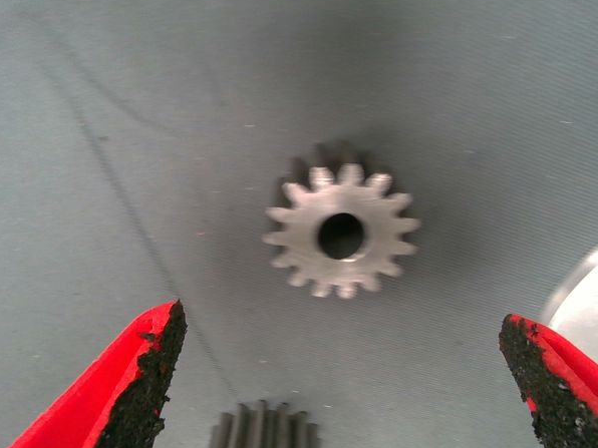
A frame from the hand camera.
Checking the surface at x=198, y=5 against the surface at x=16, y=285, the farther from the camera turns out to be the surface at x=16, y=285.
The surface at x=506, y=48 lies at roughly 113 mm from the camera.
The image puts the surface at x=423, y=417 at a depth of 176 mm.
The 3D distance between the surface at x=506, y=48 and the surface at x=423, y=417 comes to 154 mm.
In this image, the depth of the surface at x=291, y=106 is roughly 119 mm.
